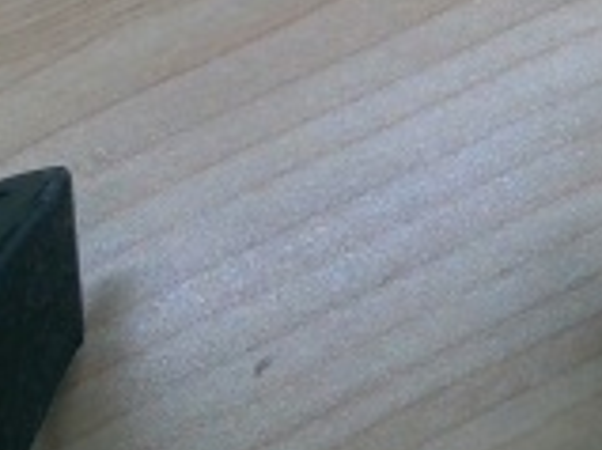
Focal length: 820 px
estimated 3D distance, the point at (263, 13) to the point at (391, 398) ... 8.2cm
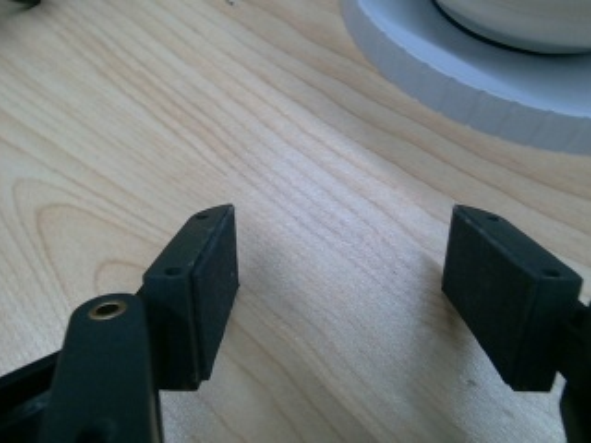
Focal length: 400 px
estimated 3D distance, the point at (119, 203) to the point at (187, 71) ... 5.9cm
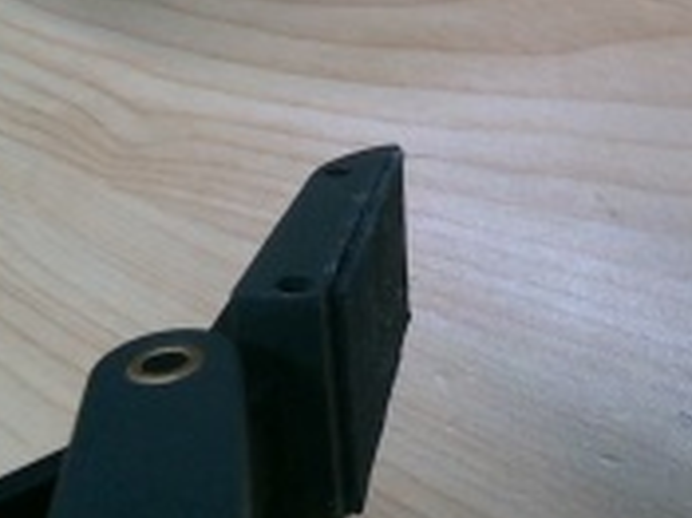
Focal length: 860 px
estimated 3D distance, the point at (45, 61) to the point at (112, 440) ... 17.5cm
